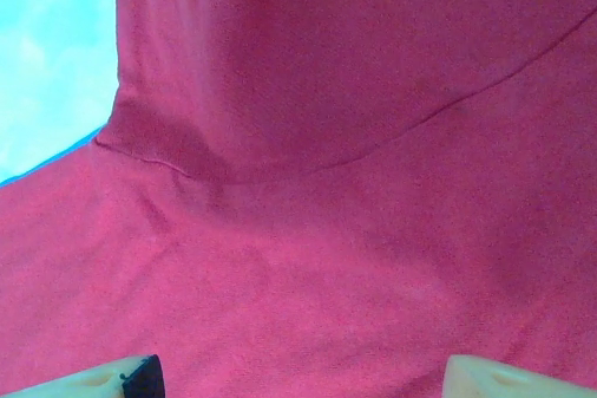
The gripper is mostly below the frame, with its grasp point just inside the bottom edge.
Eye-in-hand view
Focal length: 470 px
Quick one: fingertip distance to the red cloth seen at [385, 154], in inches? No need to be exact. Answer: It measures 3 inches.
